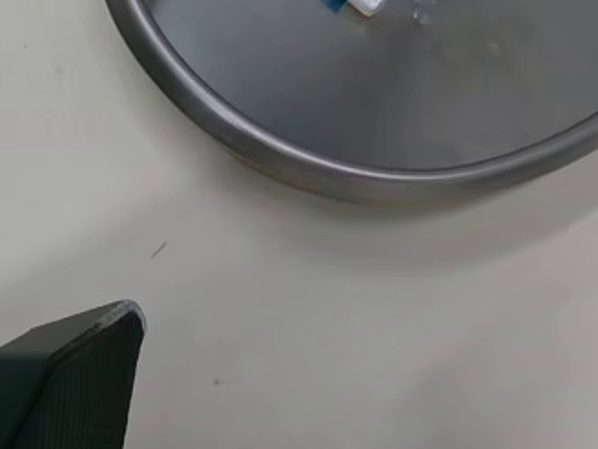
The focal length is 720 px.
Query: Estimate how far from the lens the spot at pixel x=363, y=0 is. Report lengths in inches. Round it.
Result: about 7 in
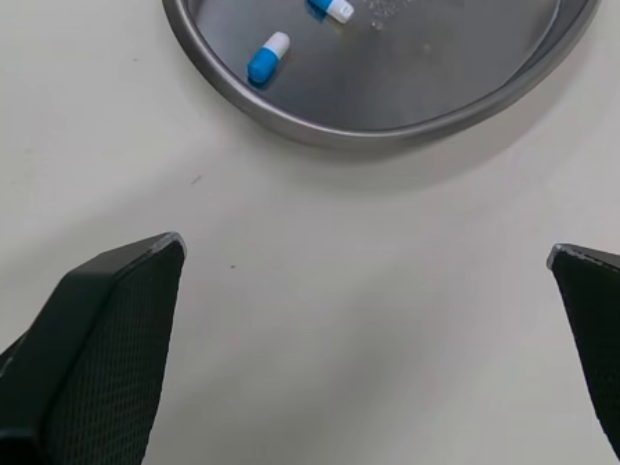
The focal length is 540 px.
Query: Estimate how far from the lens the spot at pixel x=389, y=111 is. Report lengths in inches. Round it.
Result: about 7 in
